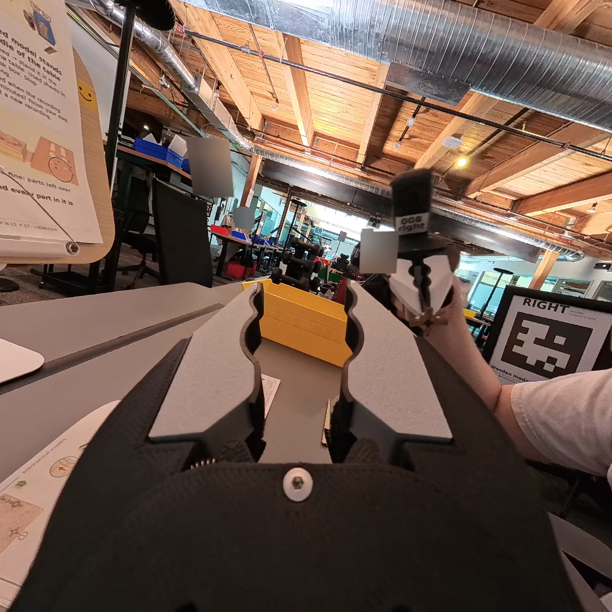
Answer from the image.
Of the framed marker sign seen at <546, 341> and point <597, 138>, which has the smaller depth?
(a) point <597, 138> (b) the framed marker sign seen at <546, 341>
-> (b) the framed marker sign seen at <546, 341>
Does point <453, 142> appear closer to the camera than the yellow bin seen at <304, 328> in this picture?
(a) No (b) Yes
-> (a) No
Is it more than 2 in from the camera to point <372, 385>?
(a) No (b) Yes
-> (b) Yes
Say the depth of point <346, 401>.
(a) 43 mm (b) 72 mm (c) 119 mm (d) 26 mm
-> (b) 72 mm
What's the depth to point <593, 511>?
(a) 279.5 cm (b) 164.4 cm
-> (b) 164.4 cm
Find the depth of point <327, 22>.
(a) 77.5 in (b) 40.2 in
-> (a) 77.5 in
